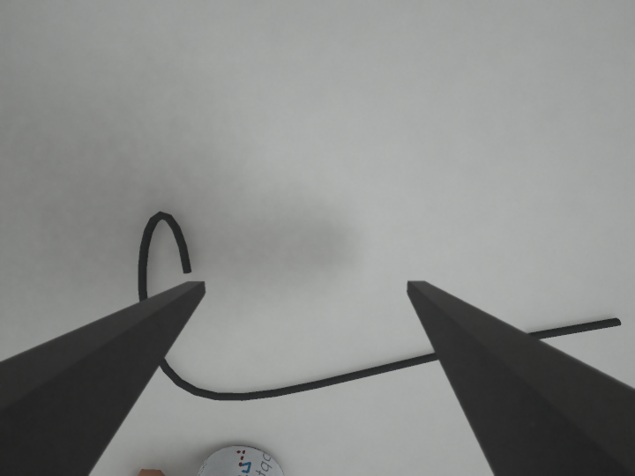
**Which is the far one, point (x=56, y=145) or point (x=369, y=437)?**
point (x=369, y=437)

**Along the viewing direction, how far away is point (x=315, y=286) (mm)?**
202

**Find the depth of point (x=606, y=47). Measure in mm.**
164

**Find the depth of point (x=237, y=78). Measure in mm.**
173

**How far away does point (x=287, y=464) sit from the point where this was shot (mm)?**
238

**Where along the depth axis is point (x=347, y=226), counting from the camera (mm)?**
191

